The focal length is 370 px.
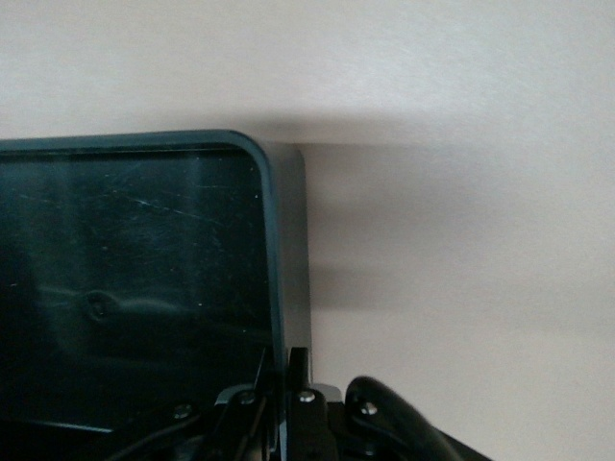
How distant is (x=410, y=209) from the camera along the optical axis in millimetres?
214

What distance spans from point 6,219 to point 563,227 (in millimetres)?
343

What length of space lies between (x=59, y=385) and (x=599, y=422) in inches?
14.72

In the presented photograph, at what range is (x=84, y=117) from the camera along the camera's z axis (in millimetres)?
223

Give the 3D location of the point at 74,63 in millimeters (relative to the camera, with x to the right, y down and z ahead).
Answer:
(-137, -98, 214)

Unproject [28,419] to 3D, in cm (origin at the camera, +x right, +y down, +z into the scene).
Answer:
(-21.7, 14.4, 28.4)

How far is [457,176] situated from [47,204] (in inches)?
9.89

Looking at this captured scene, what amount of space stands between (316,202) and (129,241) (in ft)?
0.401

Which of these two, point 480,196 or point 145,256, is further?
point 145,256

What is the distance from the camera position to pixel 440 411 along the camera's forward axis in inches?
9.90

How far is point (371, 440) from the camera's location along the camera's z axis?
102mm

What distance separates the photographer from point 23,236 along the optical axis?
0.245 meters

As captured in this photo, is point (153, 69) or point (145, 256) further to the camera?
point (145, 256)

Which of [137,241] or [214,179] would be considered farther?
[137,241]

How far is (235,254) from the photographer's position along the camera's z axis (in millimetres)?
227

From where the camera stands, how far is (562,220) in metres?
0.204

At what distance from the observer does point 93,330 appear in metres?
0.258
